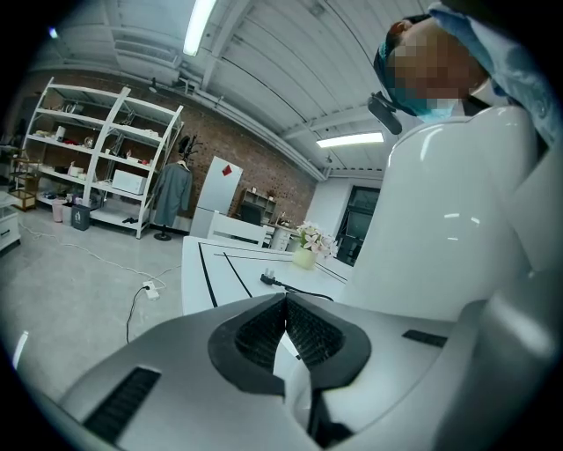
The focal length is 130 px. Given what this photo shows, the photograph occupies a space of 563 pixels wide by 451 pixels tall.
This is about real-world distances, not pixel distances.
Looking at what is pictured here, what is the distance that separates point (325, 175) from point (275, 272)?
13.092 feet

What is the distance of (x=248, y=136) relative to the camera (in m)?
2.51

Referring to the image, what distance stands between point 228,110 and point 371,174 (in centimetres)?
347.2

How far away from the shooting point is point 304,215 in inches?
164.19

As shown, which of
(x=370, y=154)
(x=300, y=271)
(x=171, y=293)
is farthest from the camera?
(x=370, y=154)

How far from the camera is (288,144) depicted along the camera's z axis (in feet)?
10.37

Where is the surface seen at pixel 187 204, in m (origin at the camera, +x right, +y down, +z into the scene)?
(-1.526, -0.369, 1.832)

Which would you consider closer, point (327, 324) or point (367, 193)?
point (327, 324)

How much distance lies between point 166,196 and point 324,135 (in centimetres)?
305.5

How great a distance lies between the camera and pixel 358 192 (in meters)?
3.46

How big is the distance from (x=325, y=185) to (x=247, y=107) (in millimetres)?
2965

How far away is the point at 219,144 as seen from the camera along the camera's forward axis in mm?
2223

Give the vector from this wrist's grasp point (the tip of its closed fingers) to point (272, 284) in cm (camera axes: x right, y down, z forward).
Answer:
(-3.7, 8.8, 20.4)

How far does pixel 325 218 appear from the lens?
3756 mm

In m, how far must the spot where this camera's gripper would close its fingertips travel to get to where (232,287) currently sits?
0.18

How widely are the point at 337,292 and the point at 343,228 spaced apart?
3550 mm

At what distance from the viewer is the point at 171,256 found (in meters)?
1.46

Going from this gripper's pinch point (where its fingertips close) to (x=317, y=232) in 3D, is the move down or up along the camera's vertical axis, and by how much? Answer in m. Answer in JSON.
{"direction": "up", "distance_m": 0.037}

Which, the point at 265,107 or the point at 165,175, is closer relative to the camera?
the point at 165,175

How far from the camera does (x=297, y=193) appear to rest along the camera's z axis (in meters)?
3.77

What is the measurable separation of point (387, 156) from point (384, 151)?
152 mm

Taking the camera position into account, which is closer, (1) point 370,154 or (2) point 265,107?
(2) point 265,107

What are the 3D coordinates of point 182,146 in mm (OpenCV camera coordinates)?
(-1582, -1273, 1588)

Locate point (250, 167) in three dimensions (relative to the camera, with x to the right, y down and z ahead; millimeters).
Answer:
(-740, -1331, 2743)

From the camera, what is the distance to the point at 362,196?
10.995 feet

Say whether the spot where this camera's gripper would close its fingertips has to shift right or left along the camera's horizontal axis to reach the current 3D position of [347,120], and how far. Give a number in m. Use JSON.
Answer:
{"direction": "right", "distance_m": 0.938}

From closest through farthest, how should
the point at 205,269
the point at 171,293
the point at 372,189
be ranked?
the point at 205,269 → the point at 171,293 → the point at 372,189
